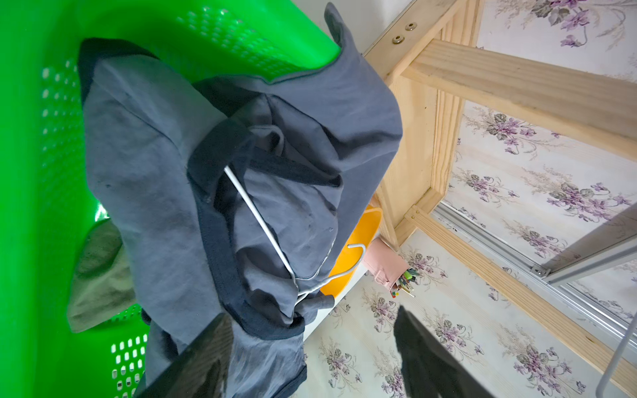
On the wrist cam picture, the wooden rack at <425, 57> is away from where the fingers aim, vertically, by 0.106 metres up.
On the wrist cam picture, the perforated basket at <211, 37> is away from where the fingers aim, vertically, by 0.110 metres up.
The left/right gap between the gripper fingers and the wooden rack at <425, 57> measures 0.127 metres to the right.
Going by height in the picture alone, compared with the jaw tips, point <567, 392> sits lower.
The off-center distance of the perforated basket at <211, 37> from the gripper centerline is 0.071 metres to the left.
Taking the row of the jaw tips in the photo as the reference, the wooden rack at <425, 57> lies above it.
